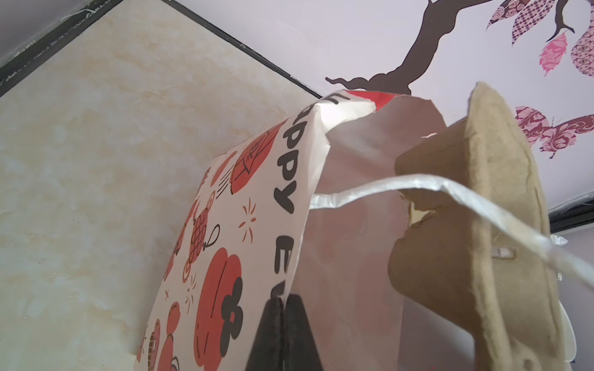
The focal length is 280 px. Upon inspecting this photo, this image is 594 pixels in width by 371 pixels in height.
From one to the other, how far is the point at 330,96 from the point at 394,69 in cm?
52.7

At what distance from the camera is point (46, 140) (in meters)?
0.326

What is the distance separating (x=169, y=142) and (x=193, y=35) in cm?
23.5

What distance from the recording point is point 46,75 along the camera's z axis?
0.352 metres

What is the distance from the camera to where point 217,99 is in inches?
19.08

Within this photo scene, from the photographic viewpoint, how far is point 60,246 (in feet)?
0.982

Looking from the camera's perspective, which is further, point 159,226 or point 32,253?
point 159,226

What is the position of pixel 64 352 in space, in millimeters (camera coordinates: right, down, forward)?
(-224, 149, 275)

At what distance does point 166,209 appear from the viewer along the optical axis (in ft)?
1.216

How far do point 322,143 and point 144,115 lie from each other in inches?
14.85

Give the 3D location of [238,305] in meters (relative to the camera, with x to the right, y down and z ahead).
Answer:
(-0.024, 0.045, 0.120)

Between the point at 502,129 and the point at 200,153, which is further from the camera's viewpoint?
the point at 200,153

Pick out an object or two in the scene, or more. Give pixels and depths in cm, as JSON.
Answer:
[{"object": "red-and-white printed paper bag", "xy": [234, 246], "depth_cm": 13.9}]

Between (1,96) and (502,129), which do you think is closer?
(502,129)

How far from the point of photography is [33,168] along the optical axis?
310mm

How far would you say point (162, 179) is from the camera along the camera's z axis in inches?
15.08

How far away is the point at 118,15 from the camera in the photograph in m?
0.445

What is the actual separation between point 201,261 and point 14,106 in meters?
0.353
